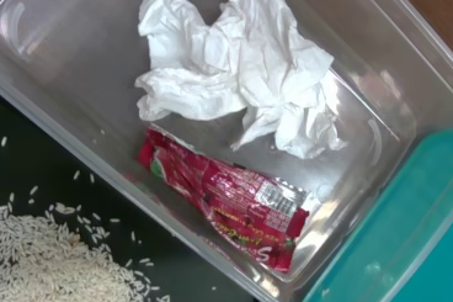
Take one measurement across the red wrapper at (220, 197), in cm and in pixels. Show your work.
Actual size: about 13.0 cm
Edge pixels: (139, 156), (297, 236)
Apparent size = sqrt((297 - 139)^2 + (236 - 156)^2) = 177 px
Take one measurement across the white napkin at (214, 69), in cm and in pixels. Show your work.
Actual size: about 11.9 cm
Edge pixels: (152, 69), (328, 69)
Apparent size = 328 - 152 = 176 px
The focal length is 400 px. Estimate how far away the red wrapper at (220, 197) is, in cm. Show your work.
Depth = focal length * actual size / apparent size = 400 * 13.0 / 177 = 29.4 cm
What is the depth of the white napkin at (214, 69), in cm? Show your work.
Depth = focal length * actual size / apparent size = 400 * 11.9 / 176 = 27.0 cm
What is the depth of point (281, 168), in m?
0.319
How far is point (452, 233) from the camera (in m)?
0.366
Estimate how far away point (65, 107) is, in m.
0.281
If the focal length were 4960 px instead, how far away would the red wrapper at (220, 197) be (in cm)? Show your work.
Depth = focal length * actual size / apparent size = 4960 * 13.0 / 177 = 364.3 cm
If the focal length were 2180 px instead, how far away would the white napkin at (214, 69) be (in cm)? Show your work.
Depth = focal length * actual size / apparent size = 2180 * 11.9 / 176 = 147.4 cm
